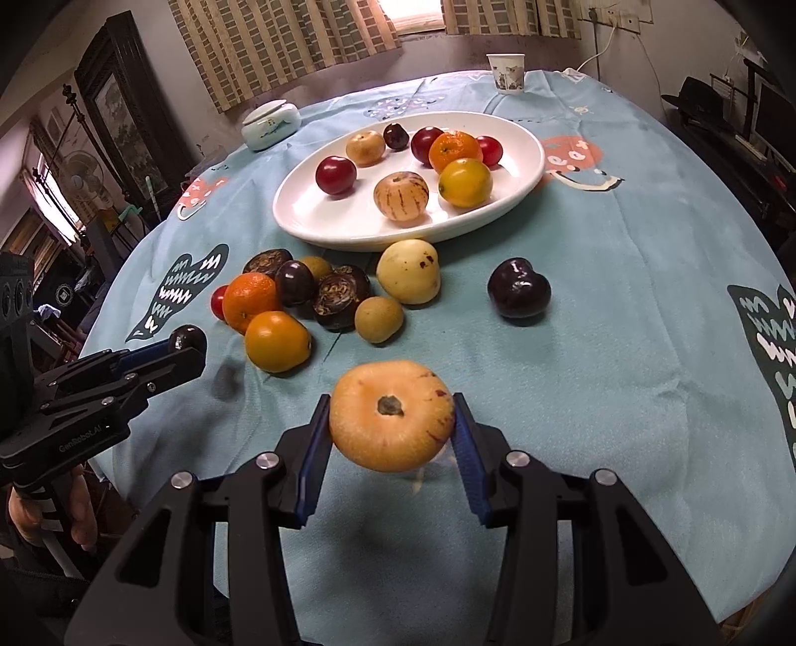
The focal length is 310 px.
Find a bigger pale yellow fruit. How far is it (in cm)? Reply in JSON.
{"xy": [407, 270], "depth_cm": 16.6}
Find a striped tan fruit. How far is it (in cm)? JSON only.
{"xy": [402, 194], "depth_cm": 20.2}
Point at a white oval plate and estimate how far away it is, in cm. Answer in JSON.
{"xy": [349, 223], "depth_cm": 24.9}
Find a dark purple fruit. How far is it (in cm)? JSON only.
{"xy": [521, 292], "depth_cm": 14.8}
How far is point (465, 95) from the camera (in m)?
0.434
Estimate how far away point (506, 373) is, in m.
0.147
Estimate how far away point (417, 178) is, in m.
0.206
